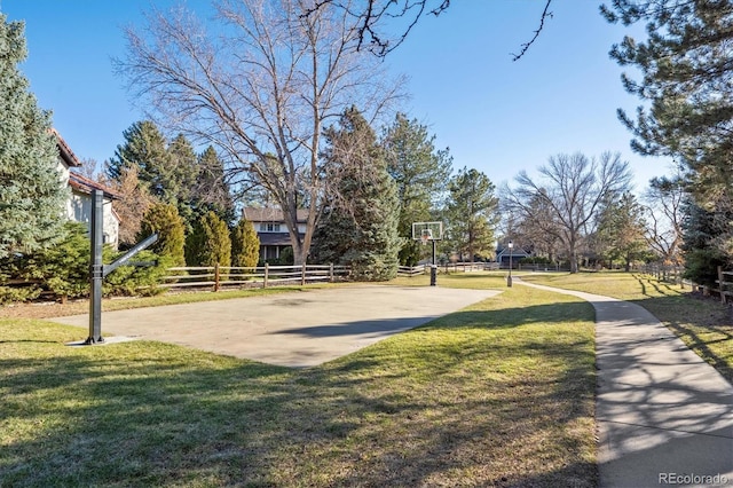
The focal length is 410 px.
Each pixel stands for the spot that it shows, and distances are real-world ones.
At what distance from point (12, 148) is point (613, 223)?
52.0 meters

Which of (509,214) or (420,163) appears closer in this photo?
(420,163)

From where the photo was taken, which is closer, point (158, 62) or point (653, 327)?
point (653, 327)

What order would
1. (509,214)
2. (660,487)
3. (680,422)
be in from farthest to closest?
(509,214), (680,422), (660,487)

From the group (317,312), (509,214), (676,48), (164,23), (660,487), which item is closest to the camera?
(660,487)

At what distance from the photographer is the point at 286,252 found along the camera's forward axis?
1048 inches

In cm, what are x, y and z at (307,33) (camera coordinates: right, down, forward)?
(-250, -892, 1755)

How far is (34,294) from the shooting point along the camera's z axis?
952 centimetres

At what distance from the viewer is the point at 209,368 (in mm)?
4676

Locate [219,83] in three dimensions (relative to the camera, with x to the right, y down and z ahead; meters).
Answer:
(-6.72, -7.35, 18.88)

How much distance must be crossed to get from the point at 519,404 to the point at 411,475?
65.8 inches

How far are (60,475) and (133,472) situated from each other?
1.23ft

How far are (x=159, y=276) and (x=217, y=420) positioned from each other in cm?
1057

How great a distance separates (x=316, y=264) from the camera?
80.9ft

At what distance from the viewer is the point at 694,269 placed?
45.5 feet

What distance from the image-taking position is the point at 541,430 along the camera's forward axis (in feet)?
10.1

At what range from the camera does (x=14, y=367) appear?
4363mm

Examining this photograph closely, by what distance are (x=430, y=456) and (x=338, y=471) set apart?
606 millimetres

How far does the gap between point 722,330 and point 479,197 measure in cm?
3704

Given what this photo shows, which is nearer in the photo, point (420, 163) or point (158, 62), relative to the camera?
point (158, 62)

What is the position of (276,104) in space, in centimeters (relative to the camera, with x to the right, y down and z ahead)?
(-431, -667, 1980)

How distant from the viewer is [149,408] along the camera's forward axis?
3.29m

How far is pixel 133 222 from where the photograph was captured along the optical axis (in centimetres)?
2773
